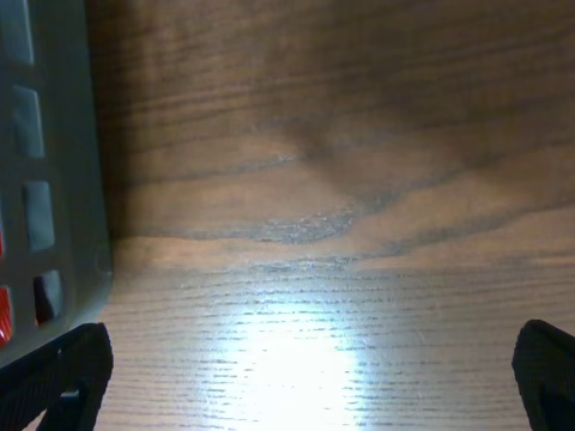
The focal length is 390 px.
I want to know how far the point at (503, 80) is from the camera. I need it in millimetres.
151 millimetres
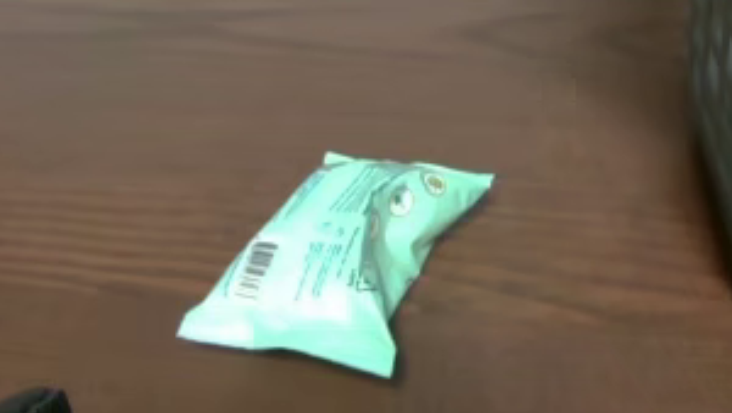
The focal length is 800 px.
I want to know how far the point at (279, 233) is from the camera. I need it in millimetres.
320 millimetres
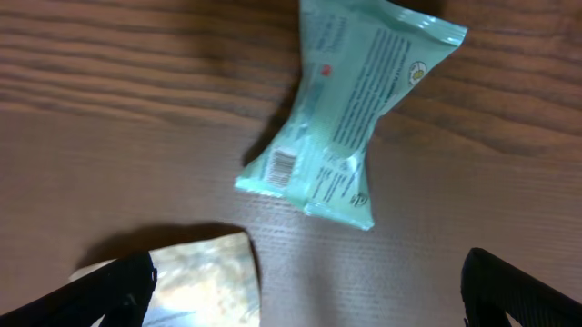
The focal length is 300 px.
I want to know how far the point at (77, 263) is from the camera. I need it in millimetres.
229 millimetres
